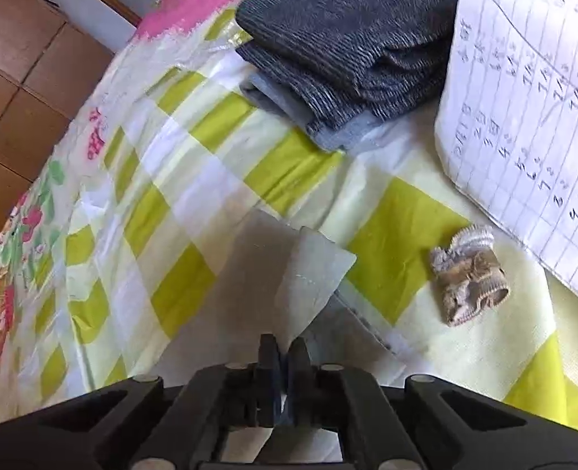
[request] Is the distance from the camera to the spot at column 20, row 167 smaller than the distance from the camera to the spot at column 198, row 11?
a: No
b: Yes
[reply] a: No
[request] Quick one: depth of the spot at column 0, row 214?
a: 358.9cm
b: 196.6cm
c: 59.0cm
d: 107.7cm
[reply] b: 196.6cm
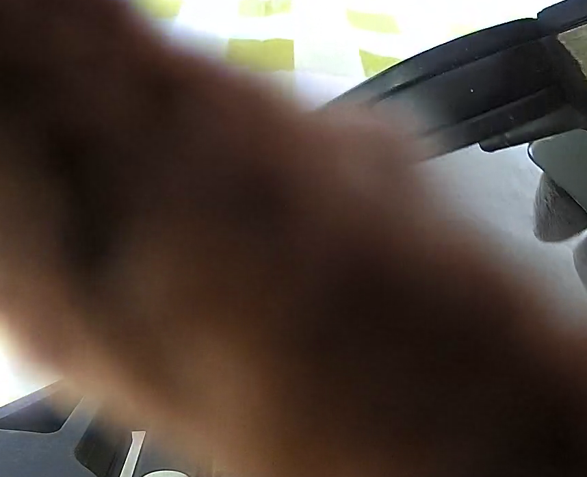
[request] Quick one: depth of the spot at column 555, row 116?
a: 9.5cm
b: 13.7cm
[reply] a: 9.5cm
